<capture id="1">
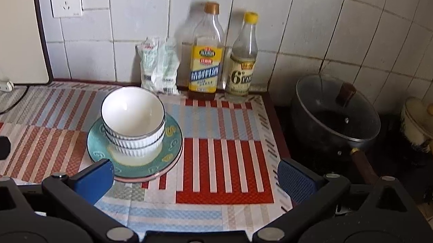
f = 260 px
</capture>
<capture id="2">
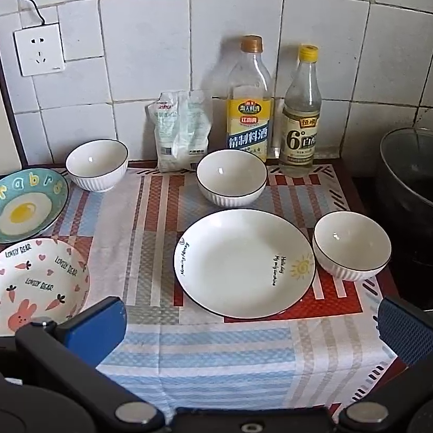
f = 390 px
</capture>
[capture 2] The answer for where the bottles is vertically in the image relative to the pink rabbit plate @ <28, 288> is up.
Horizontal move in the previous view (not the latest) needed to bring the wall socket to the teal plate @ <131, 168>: right.
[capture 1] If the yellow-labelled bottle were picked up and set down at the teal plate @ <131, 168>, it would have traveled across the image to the left.
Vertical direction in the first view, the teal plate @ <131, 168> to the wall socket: up.
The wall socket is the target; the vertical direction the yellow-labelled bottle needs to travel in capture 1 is up.
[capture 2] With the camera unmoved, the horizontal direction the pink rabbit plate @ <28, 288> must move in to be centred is right.
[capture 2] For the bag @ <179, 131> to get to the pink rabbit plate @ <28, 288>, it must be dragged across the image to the left.
